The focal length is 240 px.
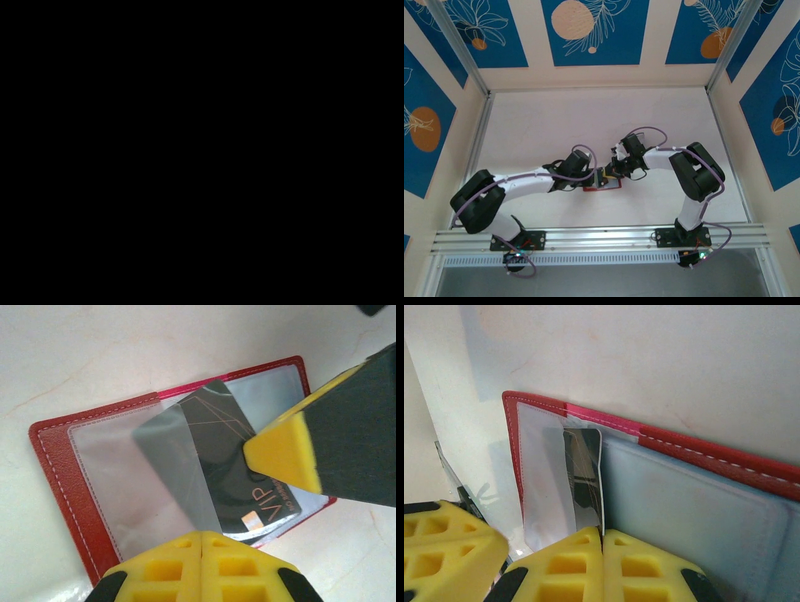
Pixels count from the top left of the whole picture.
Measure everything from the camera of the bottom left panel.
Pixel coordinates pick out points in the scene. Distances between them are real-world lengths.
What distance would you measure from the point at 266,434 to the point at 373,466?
0.142ft

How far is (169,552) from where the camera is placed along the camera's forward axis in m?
0.074

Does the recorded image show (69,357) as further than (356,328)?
No

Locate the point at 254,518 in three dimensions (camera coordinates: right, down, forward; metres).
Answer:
(0.033, 0.039, 0.144)

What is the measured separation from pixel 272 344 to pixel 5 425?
0.490 feet

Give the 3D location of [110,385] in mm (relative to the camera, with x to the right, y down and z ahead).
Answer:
(-41, -32, 114)

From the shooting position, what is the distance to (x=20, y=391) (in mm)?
100

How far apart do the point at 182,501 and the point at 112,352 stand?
81 millimetres

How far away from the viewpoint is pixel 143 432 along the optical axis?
0.120 metres

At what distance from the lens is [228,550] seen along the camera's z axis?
7.4cm

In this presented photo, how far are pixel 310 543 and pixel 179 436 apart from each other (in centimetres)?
12.4

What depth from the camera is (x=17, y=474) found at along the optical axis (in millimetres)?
99

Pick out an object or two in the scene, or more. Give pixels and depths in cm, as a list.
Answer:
- pale counter (93, 354): 11.1 cm

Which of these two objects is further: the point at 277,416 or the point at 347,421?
the point at 277,416

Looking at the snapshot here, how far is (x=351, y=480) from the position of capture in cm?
9.4

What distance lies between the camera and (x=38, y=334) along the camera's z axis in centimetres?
10.2

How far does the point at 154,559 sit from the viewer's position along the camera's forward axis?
7.1 cm

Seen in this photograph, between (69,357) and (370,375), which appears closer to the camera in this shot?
(370,375)
